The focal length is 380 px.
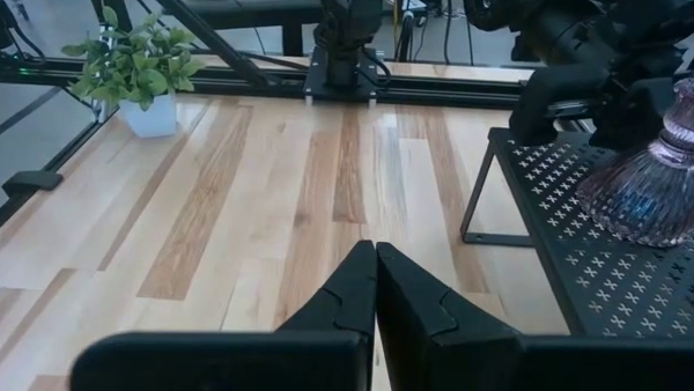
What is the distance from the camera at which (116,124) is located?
1.832 feet

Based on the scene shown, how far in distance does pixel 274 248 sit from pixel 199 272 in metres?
0.078

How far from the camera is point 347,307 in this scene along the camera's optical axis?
6.7cm

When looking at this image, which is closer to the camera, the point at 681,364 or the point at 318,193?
the point at 681,364

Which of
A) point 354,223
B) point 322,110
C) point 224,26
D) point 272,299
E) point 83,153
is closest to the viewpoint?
point 272,299

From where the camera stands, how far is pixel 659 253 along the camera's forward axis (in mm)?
237

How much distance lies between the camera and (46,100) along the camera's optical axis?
0.601m

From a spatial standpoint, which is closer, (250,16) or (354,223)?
(354,223)

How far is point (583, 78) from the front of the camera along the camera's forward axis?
263mm

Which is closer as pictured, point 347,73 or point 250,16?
point 347,73

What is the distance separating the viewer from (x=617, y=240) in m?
0.243

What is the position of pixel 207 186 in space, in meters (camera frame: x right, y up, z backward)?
(-0.173, 0.011, -0.465)

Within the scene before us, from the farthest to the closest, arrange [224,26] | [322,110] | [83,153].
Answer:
[224,26], [322,110], [83,153]

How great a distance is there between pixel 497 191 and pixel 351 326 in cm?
46.3

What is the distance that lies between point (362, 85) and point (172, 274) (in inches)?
16.68

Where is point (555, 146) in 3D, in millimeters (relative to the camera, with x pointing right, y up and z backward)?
(176, 42, -320)

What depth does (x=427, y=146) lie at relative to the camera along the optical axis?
1.815 ft

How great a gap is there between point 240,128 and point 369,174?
0.702ft

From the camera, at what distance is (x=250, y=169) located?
49.4 cm

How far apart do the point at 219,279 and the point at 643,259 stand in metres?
0.336

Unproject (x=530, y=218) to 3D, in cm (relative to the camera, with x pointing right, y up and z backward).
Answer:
(12.4, -1.5, -25.8)

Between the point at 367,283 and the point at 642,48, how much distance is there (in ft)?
0.994

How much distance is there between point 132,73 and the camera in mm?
441
